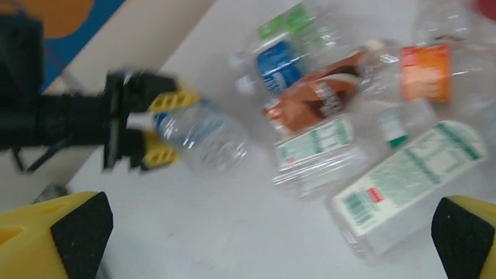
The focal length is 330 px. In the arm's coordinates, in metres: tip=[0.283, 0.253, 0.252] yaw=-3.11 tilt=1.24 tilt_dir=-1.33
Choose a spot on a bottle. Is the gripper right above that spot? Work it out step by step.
Bottle: at (211, 139)
Spot straight below the gripper: below the picture
Offset right in the picture ≈ -0.166 m
Offset up in the picture ≈ 0.163 m
Picture right, in the arm's axes = (cos(yaw), sin(yaw)) = (cos(-3.11), sin(-3.11)) = (-1.000, -0.032)
Picture up, in the arm's axes = (-sin(yaw), cos(yaw)) = (0.032, -1.000)
Move = offset right × picture right + offset up × picture up = -0.166 × (-1.000, -0.032) + 0.163 × (0.032, -1.000) = (0.171, -0.158) m
Goal = tip + move = (0.283, 0.253) + (0.171, -0.158) = (0.454, 0.095) m
Distance to move = √(0.171² + (-0.158)²) = 0.233 m
Lined up (within 0.02 m)? 0.233 ≥ 0.02, so no
